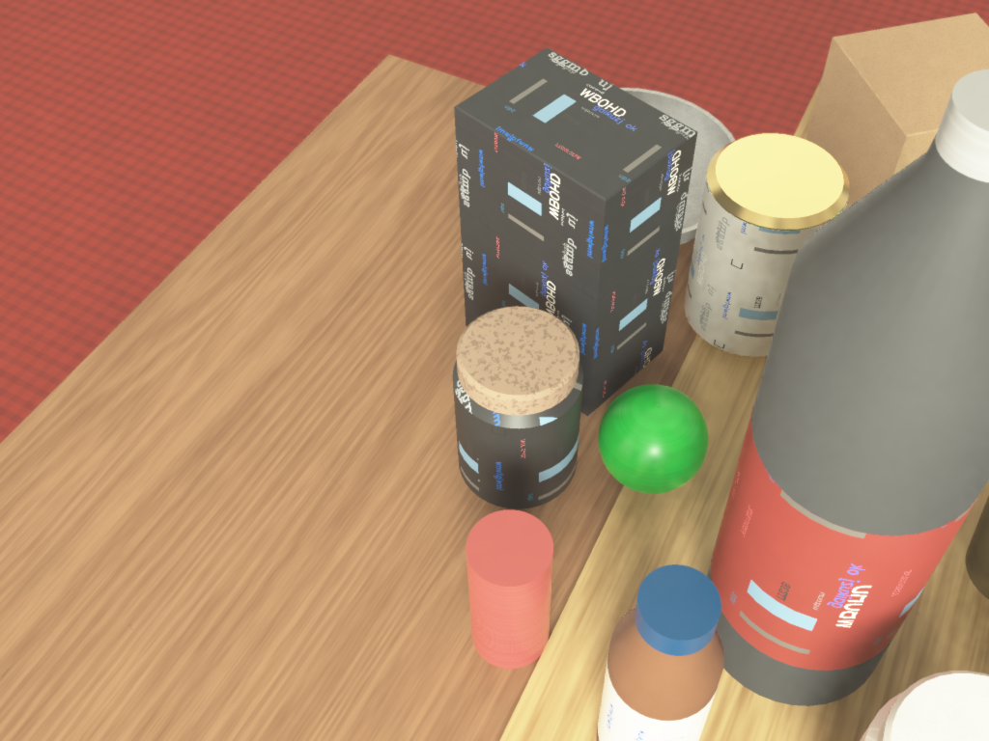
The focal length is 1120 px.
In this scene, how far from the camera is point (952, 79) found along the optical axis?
67.7 centimetres

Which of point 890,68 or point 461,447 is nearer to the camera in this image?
point 461,447

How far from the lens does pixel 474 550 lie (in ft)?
1.586

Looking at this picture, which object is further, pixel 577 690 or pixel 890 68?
pixel 890 68

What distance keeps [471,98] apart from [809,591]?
27.9 cm

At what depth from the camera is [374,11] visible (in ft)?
8.177

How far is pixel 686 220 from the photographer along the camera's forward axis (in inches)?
28.24

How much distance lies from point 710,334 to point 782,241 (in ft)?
0.292

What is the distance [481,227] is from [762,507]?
0.234m

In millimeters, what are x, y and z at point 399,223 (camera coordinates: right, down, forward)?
(-62, -96, 730)

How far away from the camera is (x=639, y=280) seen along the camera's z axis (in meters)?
0.577

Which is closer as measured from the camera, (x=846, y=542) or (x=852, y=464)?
(x=852, y=464)

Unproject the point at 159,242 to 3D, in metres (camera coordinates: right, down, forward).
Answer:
(-0.610, -0.233, 2.046)

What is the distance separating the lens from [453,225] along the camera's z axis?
728 mm

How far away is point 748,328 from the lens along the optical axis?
627 millimetres

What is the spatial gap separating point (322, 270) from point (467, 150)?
0.180 m

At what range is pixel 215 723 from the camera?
1.714 ft
